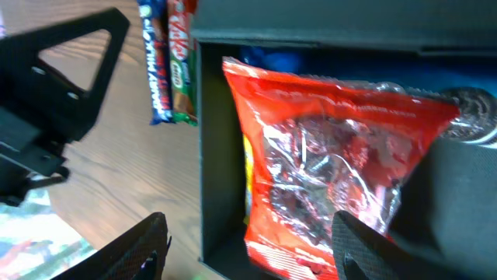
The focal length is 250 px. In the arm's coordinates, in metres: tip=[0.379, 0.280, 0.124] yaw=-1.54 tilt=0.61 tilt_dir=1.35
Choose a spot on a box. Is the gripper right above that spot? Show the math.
Box: at (413, 27)
Spot straight below the gripper: (305, 177)
Error right in the picture ≈ 0.039 m
Error up in the picture ≈ 0.074 m
Picture right, in the arm's axes = (cos(yaw), sin(yaw)) = (cos(-1.54), sin(-1.54)) = (0.031, -1.000)
Picture up, in the arm's axes = (-sin(yaw), cos(yaw)) = (1.000, 0.031)
Move = error right × picture right + error up × picture up = 0.039 × (0.031, -1.000) + 0.074 × (1.000, 0.031) = (0.075, -0.037) m
New position = tip + move = (0.379, 0.280) + (0.075, -0.037) = (0.454, 0.243) m
Length of the move = √(0.075² + (-0.037)²) = 0.084 m
Lined up (within 0.02 m)? 0.084 ≥ 0.02, so no
